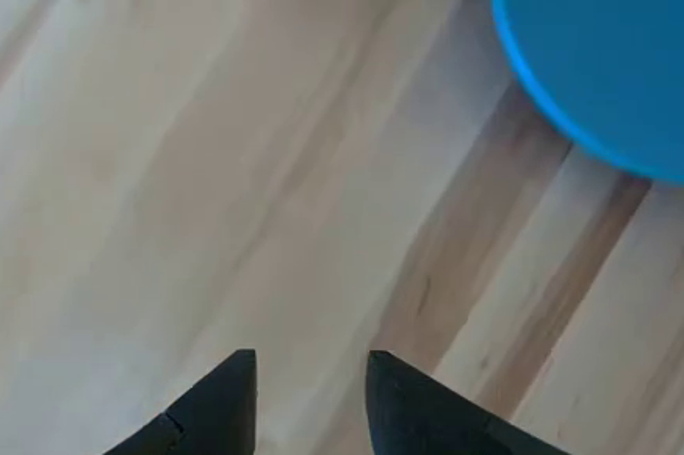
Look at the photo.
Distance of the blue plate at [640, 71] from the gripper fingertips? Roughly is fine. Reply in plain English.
Estimated at 10 inches.

